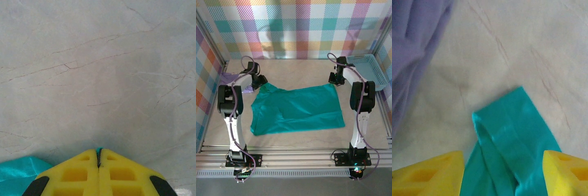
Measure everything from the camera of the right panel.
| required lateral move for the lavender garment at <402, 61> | Left |
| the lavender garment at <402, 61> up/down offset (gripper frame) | Up by 2.3 inches |
